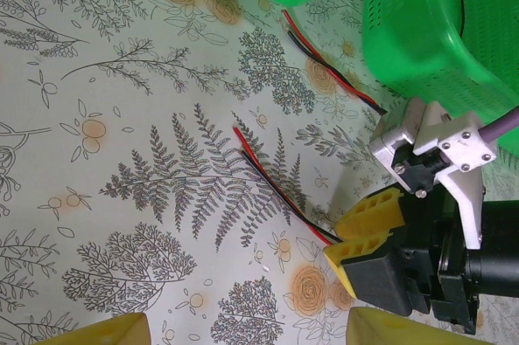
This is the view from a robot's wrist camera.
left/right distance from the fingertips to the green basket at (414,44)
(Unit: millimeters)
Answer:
Right by 144 millimeters.
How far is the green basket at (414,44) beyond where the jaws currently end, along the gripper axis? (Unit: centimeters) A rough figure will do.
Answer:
25 centimeters.
